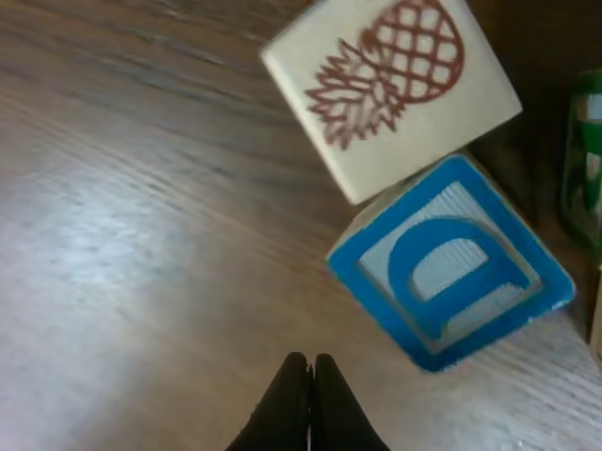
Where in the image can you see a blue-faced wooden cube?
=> (449, 262)
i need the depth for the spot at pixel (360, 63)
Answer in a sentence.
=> The spot at pixel (360, 63) lies at roughly 65 mm from the camera.
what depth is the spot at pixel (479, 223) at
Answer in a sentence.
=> Seen from the camera, the spot at pixel (479, 223) lies at a depth of 66 mm.
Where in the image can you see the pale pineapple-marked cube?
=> (393, 87)
